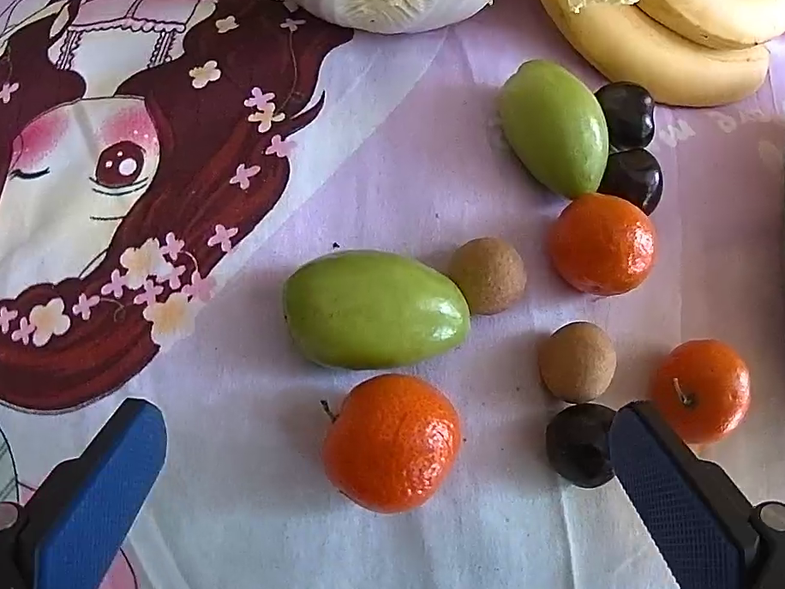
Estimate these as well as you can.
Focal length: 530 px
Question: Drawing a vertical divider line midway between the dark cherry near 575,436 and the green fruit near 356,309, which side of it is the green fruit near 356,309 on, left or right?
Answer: Left

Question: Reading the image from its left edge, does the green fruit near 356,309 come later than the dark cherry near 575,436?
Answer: No

